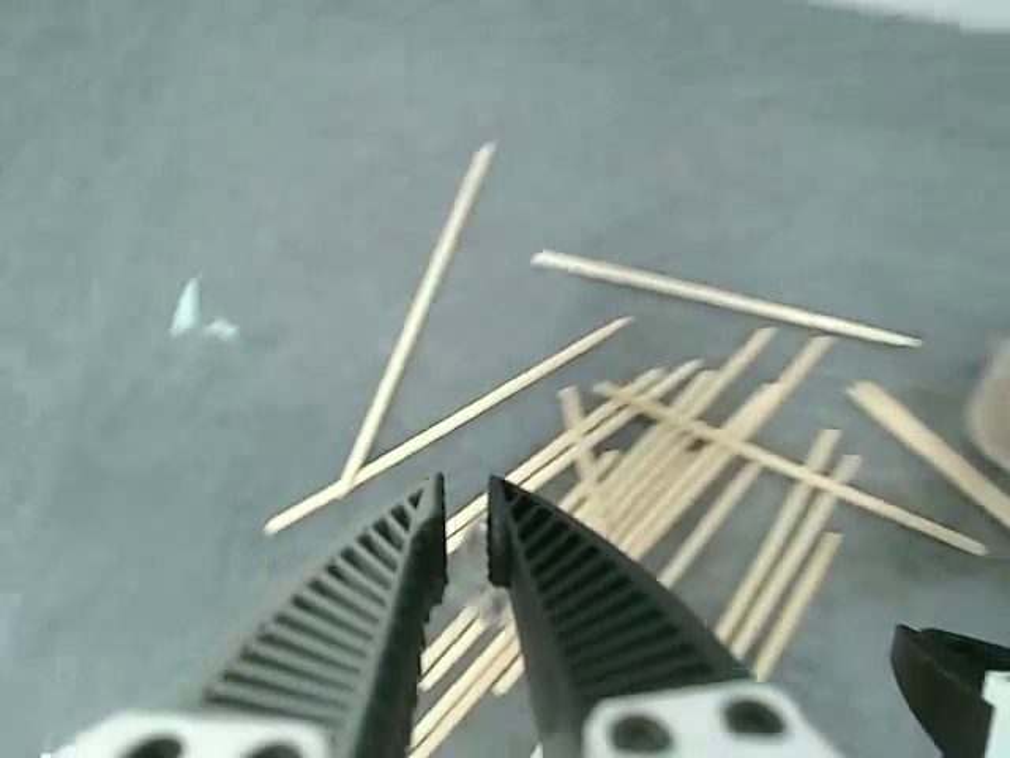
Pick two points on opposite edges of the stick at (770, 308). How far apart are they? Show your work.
True size ≈ 18.9 cm
Edge pixels: (535, 255), (921, 343)
Size in pixels = √((921 - 535)² + (343 - 255)²) = 396 px
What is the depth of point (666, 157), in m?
0.322
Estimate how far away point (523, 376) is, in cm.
30.4
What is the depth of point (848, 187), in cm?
33.8
